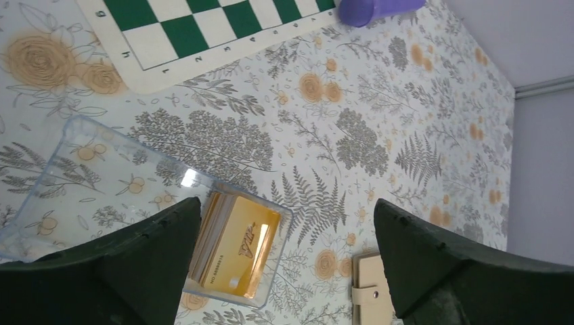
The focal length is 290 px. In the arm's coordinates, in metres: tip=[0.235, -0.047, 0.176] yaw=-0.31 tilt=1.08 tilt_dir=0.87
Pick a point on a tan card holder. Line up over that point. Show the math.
Tan card holder: pixel (371, 293)
Going straight down, the gripper lands at: (185, 194)
Error right in the image: about 0.255 m
Error up in the image: about -0.141 m
Image right, in the arm's axes = (cos(yaw), sin(yaw)) = (cos(-0.31), sin(-0.31)) = (0.952, -0.305)
Image up, in the arm's axes = (-sin(yaw), cos(yaw)) = (0.305, 0.952)
Move = error right * image right + error up * image up = 0.255 * (0.952, -0.305) + (-0.141) * (0.305, 0.952) = (0.200, -0.212) m
Goal = tip + move = (0.235, -0.047) + (0.200, -0.212) = (0.435, -0.259) m
Distance to move = sqrt(0.200^2 + (-0.212)^2) = 0.291 m
Lined up before moving (within 0.02 m)? 0.291 >= 0.02, so no
